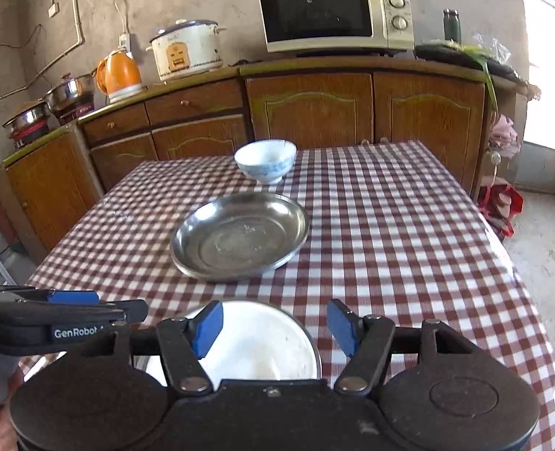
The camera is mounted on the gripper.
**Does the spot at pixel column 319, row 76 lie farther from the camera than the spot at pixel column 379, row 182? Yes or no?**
yes

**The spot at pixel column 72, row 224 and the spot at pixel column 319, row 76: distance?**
124.4 centimetres

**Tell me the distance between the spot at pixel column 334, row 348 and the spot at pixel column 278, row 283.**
11.8 centimetres

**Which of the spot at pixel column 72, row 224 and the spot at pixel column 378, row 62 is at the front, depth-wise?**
the spot at pixel column 378, row 62

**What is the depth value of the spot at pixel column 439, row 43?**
63.2 centimetres

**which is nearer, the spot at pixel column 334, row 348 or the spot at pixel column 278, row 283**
the spot at pixel column 334, row 348

